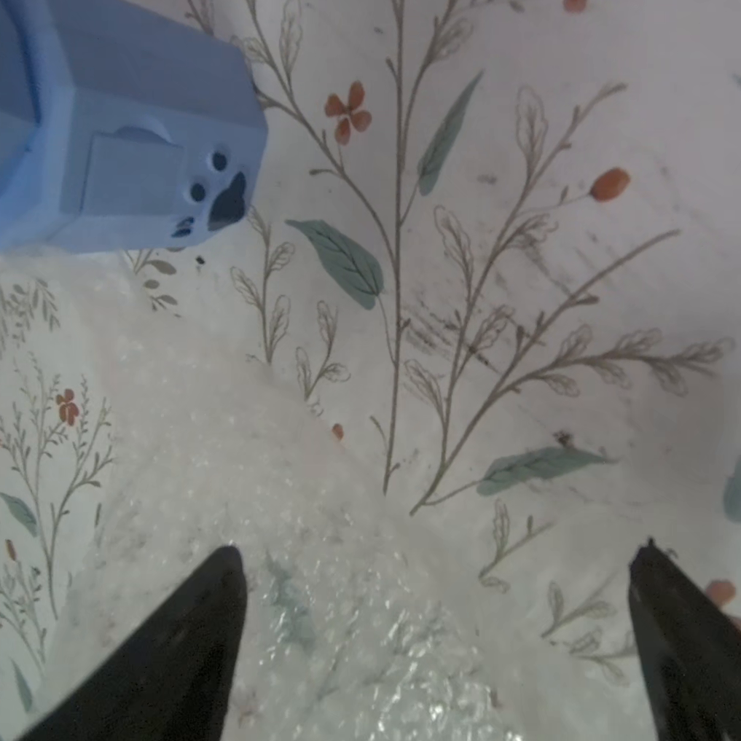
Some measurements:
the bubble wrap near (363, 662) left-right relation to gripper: Left.
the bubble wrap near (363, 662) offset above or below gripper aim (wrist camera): Down 7.4 cm.
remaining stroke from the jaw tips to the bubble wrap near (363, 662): 2.6 cm.
